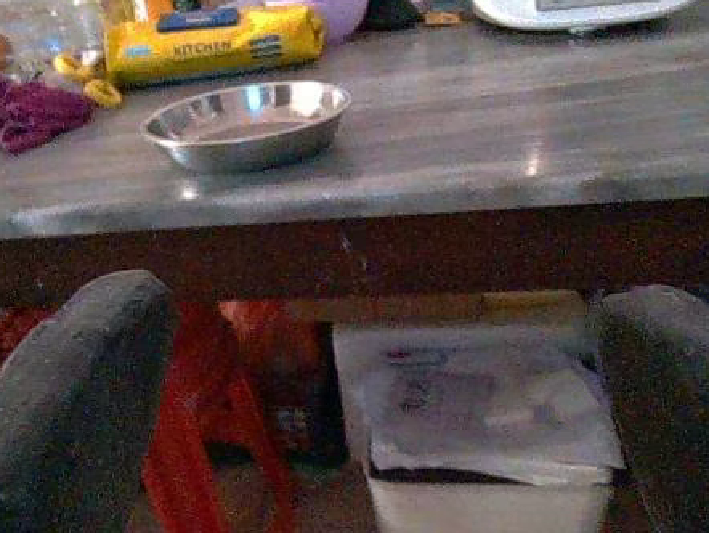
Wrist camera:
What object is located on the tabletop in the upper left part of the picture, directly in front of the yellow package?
The object is a shiny metal bowl.
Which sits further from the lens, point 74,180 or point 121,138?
point 121,138
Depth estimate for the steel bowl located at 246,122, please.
51.5 cm
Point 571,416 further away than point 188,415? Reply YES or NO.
YES
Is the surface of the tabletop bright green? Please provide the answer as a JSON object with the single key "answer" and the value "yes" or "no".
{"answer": "no"}
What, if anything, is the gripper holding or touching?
The gripper is not holding or touching anything.
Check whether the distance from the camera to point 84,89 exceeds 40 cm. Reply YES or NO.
YES
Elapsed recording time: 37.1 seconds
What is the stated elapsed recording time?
The stated elapsed recording time is 37.1 seconds.
